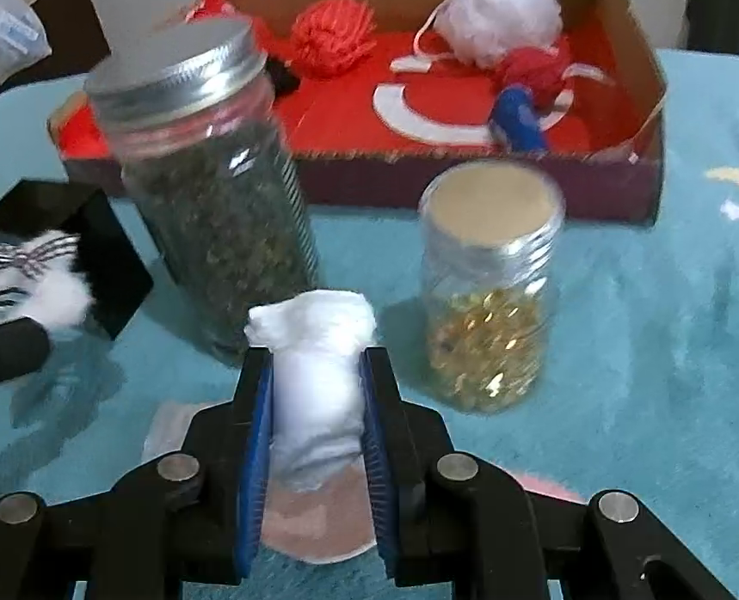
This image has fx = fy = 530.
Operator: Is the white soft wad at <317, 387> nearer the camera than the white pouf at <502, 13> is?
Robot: yes
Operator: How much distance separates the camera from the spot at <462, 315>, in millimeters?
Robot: 153 millimeters
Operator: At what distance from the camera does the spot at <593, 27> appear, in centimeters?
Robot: 35.1 centimeters
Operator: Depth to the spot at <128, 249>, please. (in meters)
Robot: 0.232 meters
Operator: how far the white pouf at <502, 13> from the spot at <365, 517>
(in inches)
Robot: 12.7 inches
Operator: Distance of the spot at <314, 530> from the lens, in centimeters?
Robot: 15.1 centimeters
